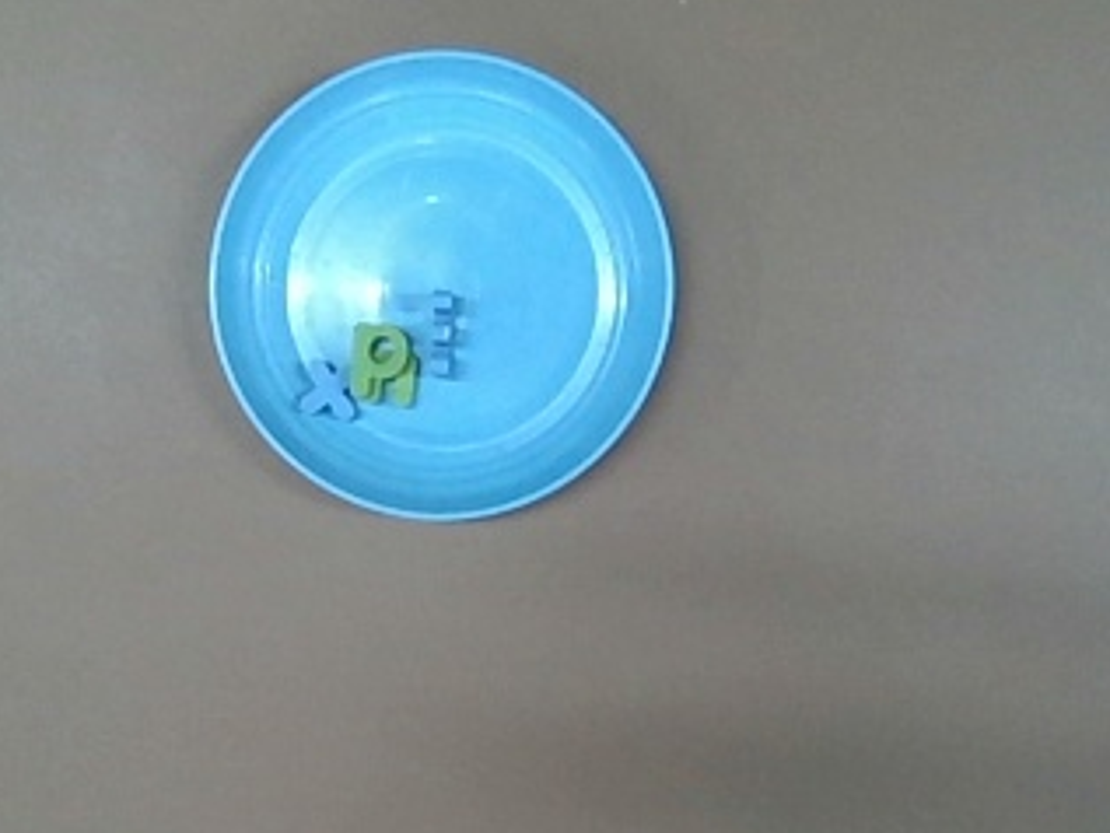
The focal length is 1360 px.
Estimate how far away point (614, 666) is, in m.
0.625
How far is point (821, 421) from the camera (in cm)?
61.2
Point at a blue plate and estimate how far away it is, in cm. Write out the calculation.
Pixel: (530, 222)
Edge pixels: (208, 285), (677, 285)
Apparent size = 677 - 208 = 469 px
Real size ≈ 20.2 cm
Depth = focal length × real size / apparent size = 1360 × 20.2 / 469 = 58.6 cm
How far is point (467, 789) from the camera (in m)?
0.631
